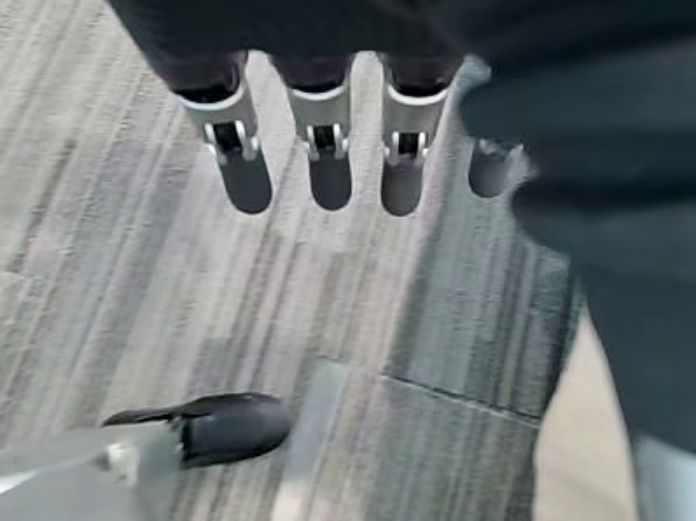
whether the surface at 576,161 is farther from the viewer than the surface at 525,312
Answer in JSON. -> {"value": false}
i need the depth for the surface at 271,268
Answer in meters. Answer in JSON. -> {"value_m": 0.598}
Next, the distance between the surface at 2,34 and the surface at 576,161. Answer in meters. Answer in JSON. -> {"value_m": 0.702}
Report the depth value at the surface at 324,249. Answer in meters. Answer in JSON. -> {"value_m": 0.611}
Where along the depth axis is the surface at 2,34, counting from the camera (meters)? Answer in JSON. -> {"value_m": 0.577}
